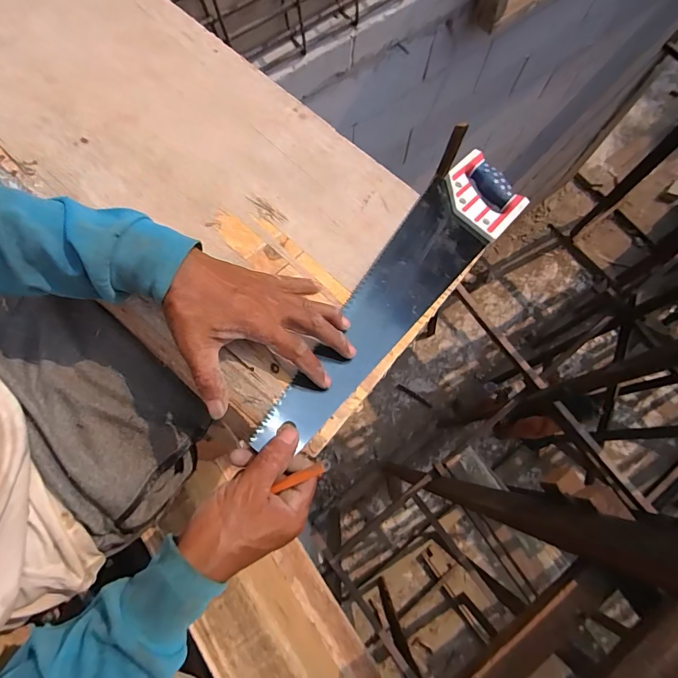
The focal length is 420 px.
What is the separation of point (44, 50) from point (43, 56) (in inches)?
0.42

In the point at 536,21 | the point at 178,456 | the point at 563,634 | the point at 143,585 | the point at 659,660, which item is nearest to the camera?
the point at 143,585

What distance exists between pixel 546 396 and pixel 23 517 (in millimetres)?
1908

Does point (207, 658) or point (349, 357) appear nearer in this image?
point (349, 357)

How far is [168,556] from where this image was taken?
290 mm

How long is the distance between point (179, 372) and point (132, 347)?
0.199ft

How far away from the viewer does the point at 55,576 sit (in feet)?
1.22

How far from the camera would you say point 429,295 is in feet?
1.53

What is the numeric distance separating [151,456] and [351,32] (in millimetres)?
1077

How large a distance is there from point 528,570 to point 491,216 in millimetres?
1847

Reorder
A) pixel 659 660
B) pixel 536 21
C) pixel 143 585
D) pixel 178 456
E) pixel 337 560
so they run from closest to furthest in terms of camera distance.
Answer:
1. pixel 143 585
2. pixel 178 456
3. pixel 659 660
4. pixel 536 21
5. pixel 337 560

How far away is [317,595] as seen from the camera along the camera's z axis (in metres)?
0.78

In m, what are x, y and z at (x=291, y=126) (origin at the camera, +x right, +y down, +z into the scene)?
(-0.062, -0.277, 0.541)

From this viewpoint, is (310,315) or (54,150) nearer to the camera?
(310,315)

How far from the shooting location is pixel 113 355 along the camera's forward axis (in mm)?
412

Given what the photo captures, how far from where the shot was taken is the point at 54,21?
0.53 metres

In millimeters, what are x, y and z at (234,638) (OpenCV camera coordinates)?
(-111, 317, 441)

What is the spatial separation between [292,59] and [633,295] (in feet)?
6.41

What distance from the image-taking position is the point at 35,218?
0.30m

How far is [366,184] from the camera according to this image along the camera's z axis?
0.53 metres

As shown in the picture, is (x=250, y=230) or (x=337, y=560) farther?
(x=337, y=560)

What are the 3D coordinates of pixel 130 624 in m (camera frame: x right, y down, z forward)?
(-0.136, 0.185, 0.270)

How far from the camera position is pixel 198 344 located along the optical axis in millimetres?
324
